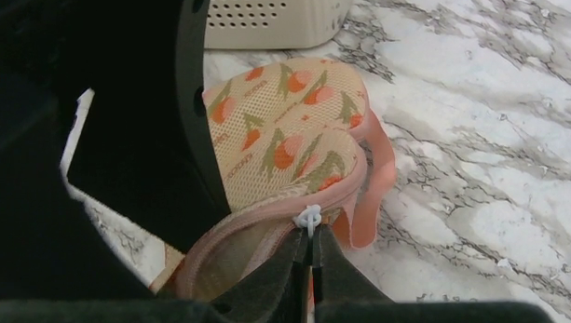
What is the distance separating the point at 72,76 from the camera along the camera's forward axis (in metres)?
0.10

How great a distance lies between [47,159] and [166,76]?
0.04 meters

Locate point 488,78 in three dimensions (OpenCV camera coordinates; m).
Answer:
(0.189, -0.077, 0.359)

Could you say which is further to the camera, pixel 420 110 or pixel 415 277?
pixel 420 110

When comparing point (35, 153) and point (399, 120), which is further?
point (399, 120)

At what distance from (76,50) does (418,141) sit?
287mm

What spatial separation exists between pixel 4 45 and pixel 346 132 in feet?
0.41

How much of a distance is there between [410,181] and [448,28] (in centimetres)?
18.6

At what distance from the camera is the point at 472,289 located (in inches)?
10.37

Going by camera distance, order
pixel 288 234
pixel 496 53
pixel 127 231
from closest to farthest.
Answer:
pixel 288 234
pixel 127 231
pixel 496 53

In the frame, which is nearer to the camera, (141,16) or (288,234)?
(141,16)

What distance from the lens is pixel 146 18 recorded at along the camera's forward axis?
97mm

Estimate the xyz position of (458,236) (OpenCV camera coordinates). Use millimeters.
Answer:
(128, 56, 285)

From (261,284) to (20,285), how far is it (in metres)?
0.04

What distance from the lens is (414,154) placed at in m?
0.33

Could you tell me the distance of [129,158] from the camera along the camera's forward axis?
0.13m

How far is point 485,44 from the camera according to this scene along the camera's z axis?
38.2 centimetres

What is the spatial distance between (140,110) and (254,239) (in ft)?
0.18

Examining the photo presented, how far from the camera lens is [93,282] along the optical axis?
91 mm

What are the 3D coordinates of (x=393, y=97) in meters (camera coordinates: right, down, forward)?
(0.100, -0.059, 0.365)

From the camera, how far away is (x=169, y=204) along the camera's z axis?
0.14 meters

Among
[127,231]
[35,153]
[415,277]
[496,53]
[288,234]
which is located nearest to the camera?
[35,153]

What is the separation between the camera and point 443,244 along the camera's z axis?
0.28 m
